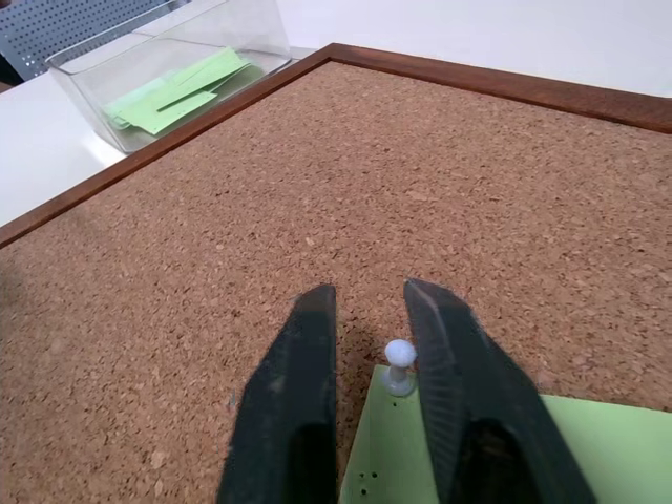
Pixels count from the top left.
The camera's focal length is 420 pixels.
Relative to the camera, the white-headed pushpin at column 397, row 356 sits at a depth of 8.7 centimetres.
From the camera's viewpoint, the farther of point column 555, row 314 and point column 319, row 171 is point column 319, row 171.
How much farther point column 162, row 181 is than point column 106, row 440 from the camera: 9.6 centimetres.
Of point column 668, row 351 and point column 174, row 160, the lower depth value goes to point column 668, row 351.
From the lens, point column 24, row 215 is about 21.1 centimetres away.
